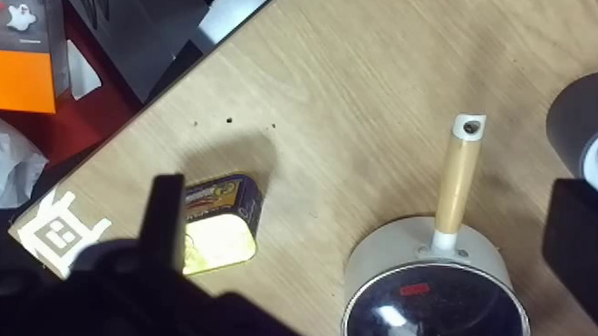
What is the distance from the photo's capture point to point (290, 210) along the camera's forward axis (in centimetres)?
70.5

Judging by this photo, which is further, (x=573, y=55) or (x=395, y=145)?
(x=395, y=145)

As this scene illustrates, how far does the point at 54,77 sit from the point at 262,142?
0.326 m

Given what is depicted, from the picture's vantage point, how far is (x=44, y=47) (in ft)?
2.606

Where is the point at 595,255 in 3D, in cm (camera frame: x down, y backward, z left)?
(1.8, -14.5, -6.1)

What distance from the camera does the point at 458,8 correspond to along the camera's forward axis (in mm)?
587

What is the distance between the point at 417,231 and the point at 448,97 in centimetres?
13.3

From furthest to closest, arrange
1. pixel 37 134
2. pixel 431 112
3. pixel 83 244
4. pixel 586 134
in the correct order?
pixel 37 134, pixel 83 244, pixel 431 112, pixel 586 134

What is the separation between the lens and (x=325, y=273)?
2.428ft

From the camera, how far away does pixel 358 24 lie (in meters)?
0.601

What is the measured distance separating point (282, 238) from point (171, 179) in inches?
22.84

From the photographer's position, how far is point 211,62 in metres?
0.630

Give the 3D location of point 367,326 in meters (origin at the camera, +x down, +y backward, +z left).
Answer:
(0.151, -0.654, -0.064)

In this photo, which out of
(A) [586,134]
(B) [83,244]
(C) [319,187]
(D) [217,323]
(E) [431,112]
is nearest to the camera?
(D) [217,323]

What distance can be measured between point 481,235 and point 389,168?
11.1 centimetres

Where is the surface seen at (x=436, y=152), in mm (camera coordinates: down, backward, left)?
(-16, -657, -132)

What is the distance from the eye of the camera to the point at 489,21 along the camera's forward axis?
590mm

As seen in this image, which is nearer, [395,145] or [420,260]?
[420,260]

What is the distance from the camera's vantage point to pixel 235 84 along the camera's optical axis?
64.0 centimetres

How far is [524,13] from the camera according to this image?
0.584m

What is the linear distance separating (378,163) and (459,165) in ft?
0.410

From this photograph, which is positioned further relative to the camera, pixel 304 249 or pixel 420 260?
pixel 304 249

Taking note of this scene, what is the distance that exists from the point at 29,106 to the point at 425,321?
1.807 feet
